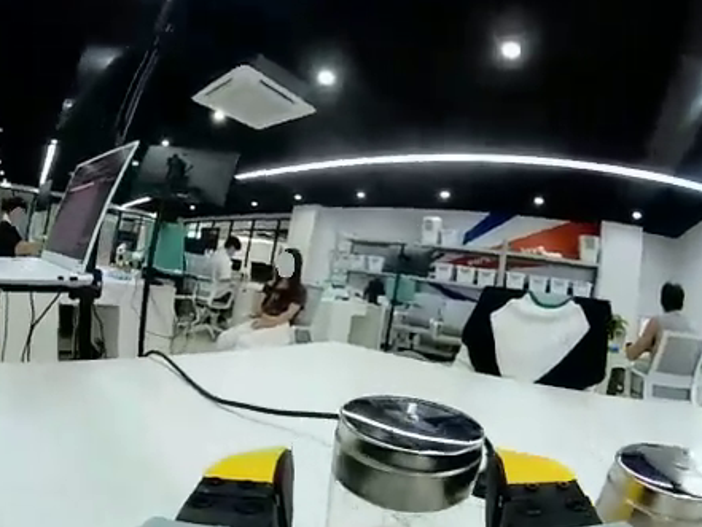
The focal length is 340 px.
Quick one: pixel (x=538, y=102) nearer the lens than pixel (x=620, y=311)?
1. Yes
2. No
1.
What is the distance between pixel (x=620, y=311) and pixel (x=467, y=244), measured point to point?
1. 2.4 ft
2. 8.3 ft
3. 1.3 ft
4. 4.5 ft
2.
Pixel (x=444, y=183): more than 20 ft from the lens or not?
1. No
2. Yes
1.
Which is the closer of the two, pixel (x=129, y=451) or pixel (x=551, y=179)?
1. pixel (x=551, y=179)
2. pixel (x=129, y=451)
2.
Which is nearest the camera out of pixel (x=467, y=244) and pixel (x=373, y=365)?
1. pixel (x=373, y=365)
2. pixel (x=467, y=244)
1.
